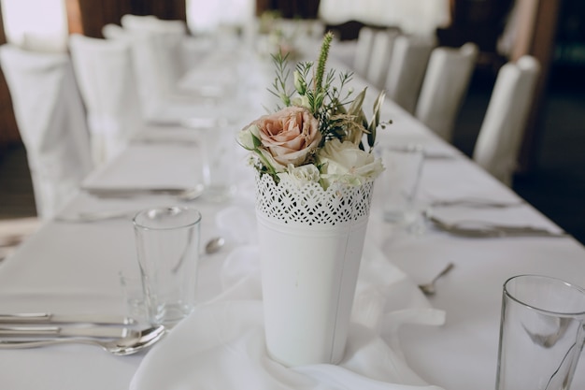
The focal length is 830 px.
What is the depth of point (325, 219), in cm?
77.0
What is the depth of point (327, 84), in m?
0.77
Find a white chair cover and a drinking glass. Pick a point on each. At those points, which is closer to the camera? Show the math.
White chair cover: at (506, 118), depth: about 179.2 cm
Drinking glass: at (168, 261), depth: about 89.9 cm
Comparison: 89.9 < 179.2
Closer to the camera: drinking glass
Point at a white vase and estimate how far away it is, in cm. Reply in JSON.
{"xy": [308, 267], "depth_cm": 78.3}
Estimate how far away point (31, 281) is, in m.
0.96
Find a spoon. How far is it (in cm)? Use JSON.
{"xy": [148, 192], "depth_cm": 124.4}
